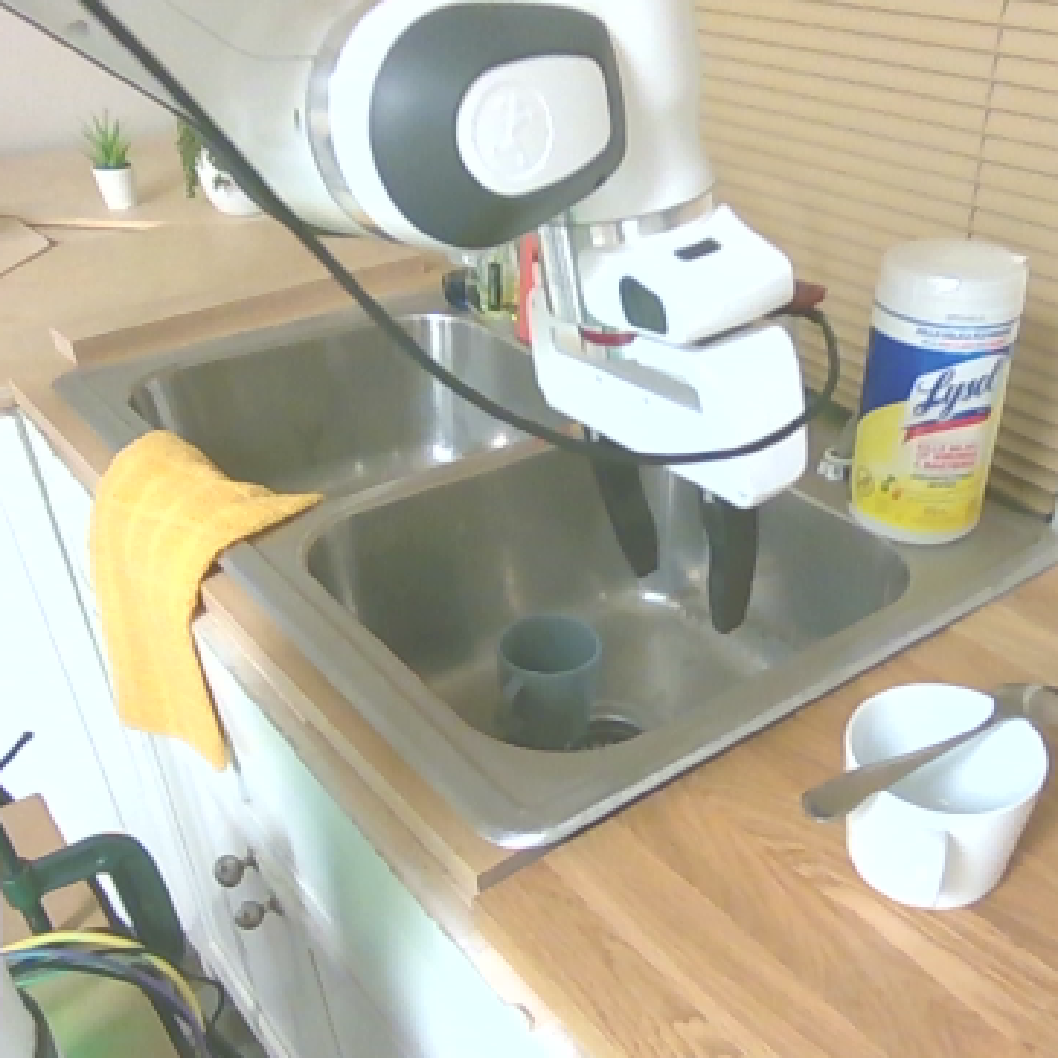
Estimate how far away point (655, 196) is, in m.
0.497
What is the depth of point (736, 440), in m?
0.504
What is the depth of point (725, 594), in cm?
60.1
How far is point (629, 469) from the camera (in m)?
0.648
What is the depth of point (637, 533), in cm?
67.0
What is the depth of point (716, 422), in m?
0.515
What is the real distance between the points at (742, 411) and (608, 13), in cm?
16.5
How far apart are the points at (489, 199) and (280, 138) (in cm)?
10.7
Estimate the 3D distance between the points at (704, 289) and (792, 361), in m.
0.053
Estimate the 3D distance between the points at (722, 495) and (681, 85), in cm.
18.0
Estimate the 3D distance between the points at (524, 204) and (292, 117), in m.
0.106
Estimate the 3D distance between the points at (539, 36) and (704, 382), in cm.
14.9
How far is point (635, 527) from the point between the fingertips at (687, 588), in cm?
4.9
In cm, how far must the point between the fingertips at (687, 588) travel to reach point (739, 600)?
5.0
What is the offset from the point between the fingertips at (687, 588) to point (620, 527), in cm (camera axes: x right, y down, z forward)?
-3.8, -3.7, 1.5
